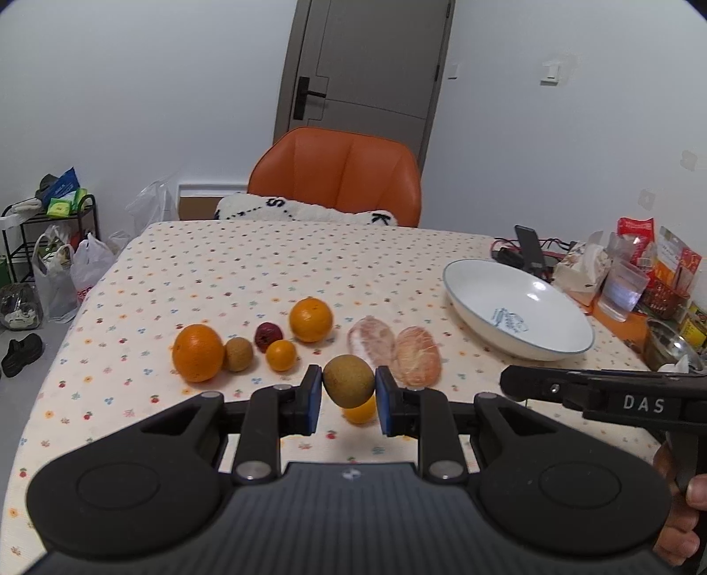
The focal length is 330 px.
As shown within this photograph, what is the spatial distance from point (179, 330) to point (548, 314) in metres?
0.440

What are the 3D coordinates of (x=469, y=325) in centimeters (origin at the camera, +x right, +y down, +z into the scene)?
(12.4, 3.2, 32.9)

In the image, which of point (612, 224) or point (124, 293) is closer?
point (124, 293)

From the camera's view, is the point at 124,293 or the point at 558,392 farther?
the point at 124,293

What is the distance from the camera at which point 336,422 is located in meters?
0.218

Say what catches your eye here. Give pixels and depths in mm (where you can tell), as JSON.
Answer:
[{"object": "orange chair", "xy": [340, 177], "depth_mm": 891}, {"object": "metal cup", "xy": [672, 350]}, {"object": "small orange", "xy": [360, 412]}, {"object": "brown-green kiwi", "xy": [348, 379], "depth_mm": 146}]

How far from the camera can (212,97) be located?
4.338 ft

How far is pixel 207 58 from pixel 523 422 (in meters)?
1.815

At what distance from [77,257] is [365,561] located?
1551 millimetres

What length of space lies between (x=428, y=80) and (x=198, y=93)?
125.9cm

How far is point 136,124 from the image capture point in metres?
1.246

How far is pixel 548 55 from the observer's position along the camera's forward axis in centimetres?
86.2

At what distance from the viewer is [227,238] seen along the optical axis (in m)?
0.460

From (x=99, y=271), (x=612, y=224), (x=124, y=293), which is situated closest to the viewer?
(x=124, y=293)

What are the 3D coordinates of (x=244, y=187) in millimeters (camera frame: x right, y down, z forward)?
(-563, -571, 1610)

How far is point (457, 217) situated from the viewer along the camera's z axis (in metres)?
1.573

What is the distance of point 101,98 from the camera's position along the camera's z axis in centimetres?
108.4

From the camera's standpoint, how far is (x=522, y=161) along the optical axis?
3.707 feet
